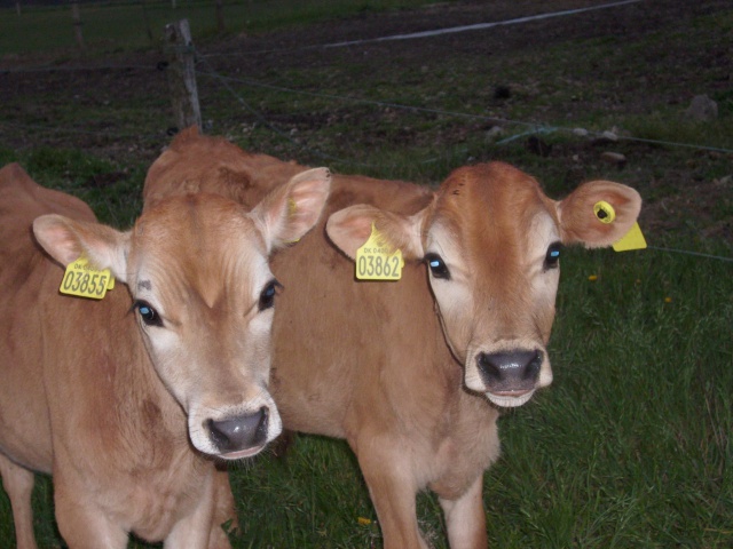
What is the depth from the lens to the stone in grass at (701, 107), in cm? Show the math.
Edges: (686, 110), (718, 110)
Real size across the view ≈ 31.3 cm
Apparent size = 718 - 686 = 32 px
Focal length ≈ 950 px
Depth = focal length × real size / apparent size = 950 × 31.3 / 32 = 929.2 cm
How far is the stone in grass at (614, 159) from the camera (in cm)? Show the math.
Edges: (602, 152), (626, 164)
Real size across the view ≈ 22.4 cm
Apparent size = √((626 - 602)² + (164 - 152)²) = 27 px
Depth = focal length × real size / apparent size = 950 × 22.4 / 27 = 788.1 cm
